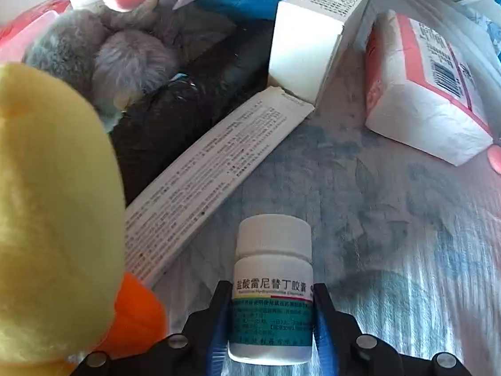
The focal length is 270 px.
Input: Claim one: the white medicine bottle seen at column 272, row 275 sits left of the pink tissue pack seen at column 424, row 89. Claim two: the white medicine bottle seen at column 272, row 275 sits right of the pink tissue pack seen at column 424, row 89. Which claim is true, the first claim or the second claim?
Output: the first claim
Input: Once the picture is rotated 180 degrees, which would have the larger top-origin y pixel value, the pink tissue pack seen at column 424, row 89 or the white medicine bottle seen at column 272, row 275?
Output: the pink tissue pack
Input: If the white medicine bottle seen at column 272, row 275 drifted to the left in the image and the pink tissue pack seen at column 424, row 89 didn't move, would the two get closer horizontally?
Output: no
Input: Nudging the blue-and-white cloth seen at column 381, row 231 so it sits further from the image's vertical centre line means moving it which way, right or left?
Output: right
